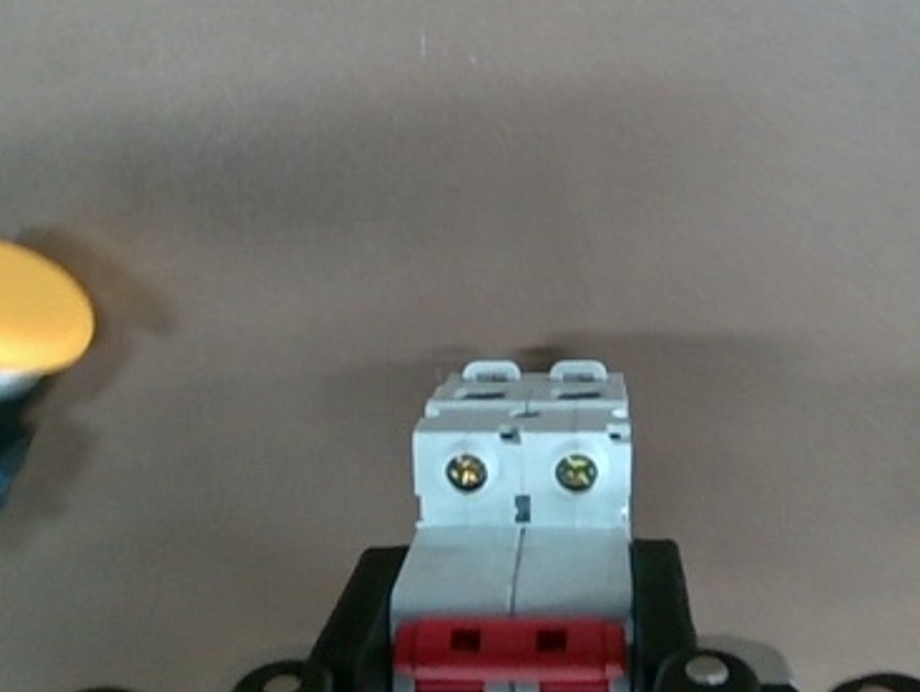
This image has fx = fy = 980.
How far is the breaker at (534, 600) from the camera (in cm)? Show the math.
Real span ≈ 3.5 cm
Opposite edges: (390, 605), (631, 598)
Span in the image = √((631 − 390)² + (605 − 598)²) = 241 px
Depth = focal length × real span ÷ span in the image = 980 × 3.5 ÷ 241 = 14.2 cm
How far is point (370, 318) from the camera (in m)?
0.220
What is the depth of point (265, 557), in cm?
23.4
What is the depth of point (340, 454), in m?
0.227
